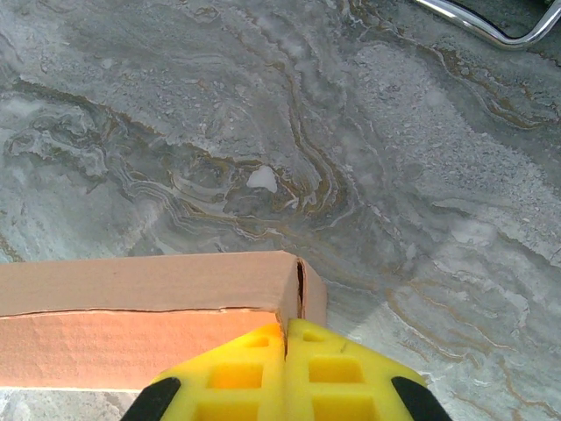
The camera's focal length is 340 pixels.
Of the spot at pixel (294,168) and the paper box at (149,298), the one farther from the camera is the spot at pixel (294,168).
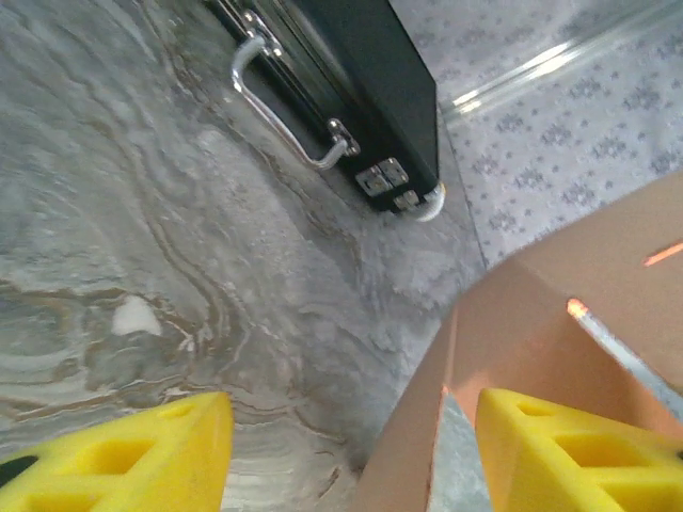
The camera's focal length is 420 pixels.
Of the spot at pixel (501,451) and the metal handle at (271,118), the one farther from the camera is the metal handle at (271,118).
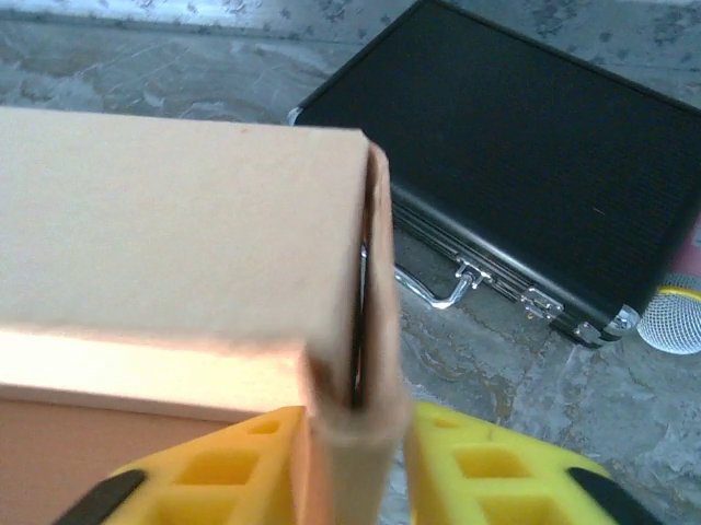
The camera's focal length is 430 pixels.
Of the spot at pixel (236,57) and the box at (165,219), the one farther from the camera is the spot at pixel (236,57).
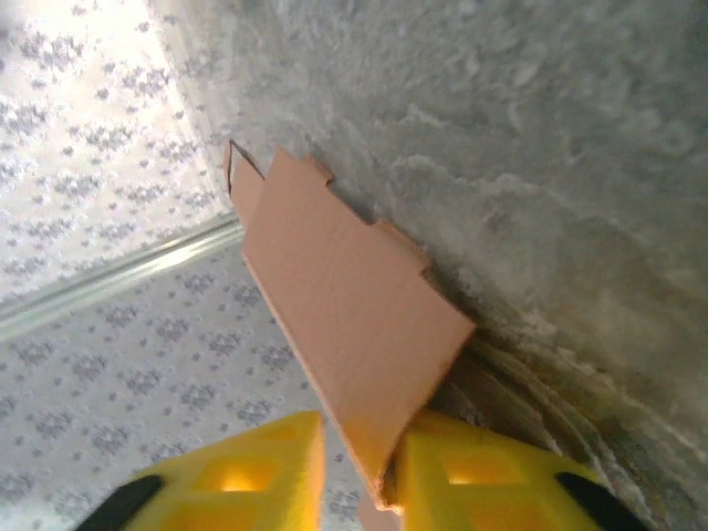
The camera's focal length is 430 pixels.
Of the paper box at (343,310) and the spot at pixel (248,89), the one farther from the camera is the spot at pixel (248,89).
